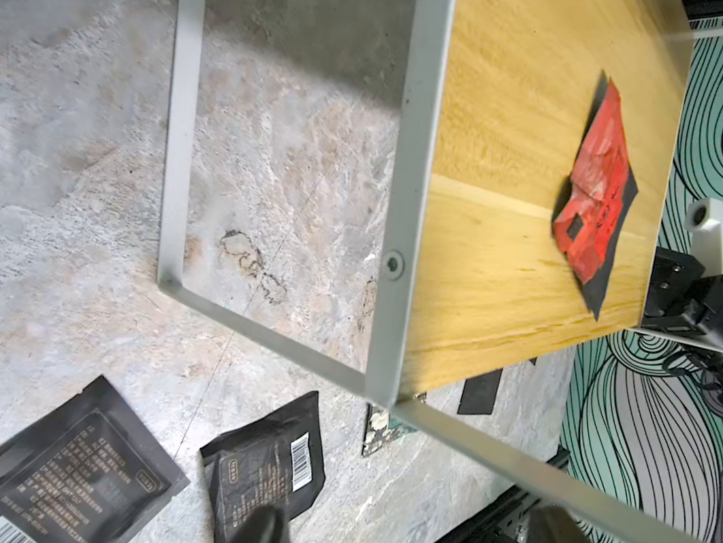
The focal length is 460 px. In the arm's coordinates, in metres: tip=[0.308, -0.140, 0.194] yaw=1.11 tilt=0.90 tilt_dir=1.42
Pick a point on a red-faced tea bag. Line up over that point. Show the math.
Red-faced tea bag: pixel (599, 185)
Where the gripper would land: (99, 326)
Error right in the image ≈ 0.153 m
Error up in the image ≈ 0.059 m
Image right, in the arm's axes = (cos(yaw), sin(yaw)) = (cos(1.11), sin(1.11)) = (0.445, 0.896)
Image up, in the arm's axes = (-sin(yaw), cos(yaw)) = (-0.896, 0.445)
Move = error right × image right + error up × image up = 0.153 × (0.445, 0.896) + 0.059 × (-0.896, 0.445) = (0.015, 0.163) m
Goal = tip + move = (0.308, -0.140) + (0.015, 0.163) = (0.323, 0.023) m
Distance to move = √(0.015² + 0.163²) = 0.164 m
Already lined up (within 0.02 m)? 0.164 ≥ 0.02, so no
